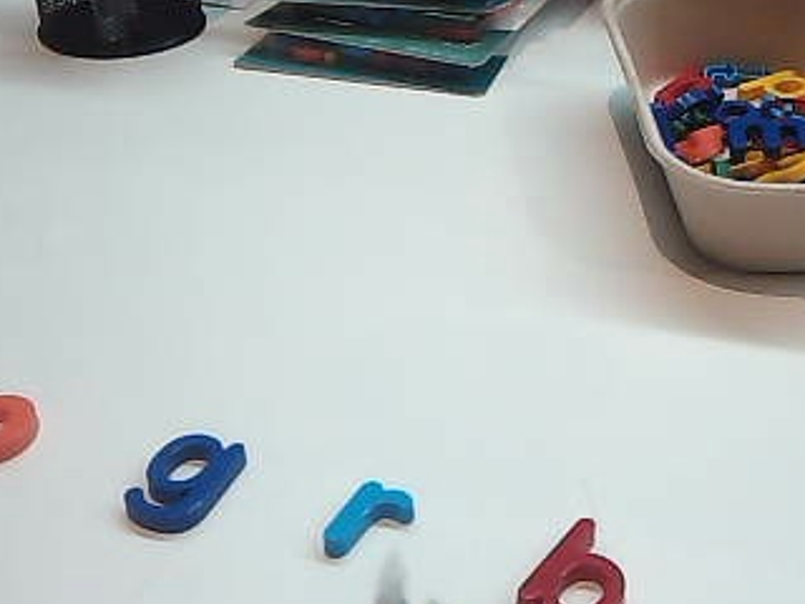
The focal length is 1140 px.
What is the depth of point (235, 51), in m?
0.589
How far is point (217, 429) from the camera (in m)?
0.341
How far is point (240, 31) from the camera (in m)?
0.613
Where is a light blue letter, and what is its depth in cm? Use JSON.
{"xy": [368, 517], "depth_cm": 30.7}
